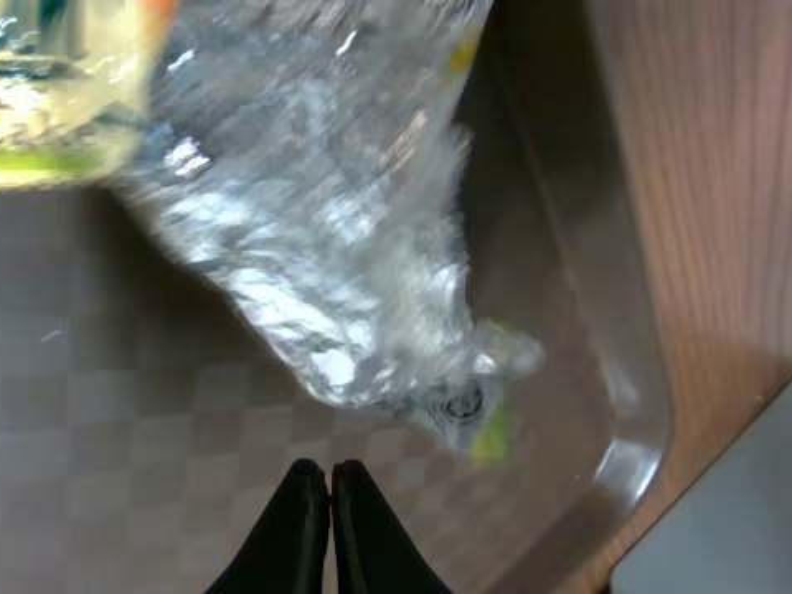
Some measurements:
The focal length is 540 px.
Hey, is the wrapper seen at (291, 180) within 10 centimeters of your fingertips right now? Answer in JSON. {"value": true}
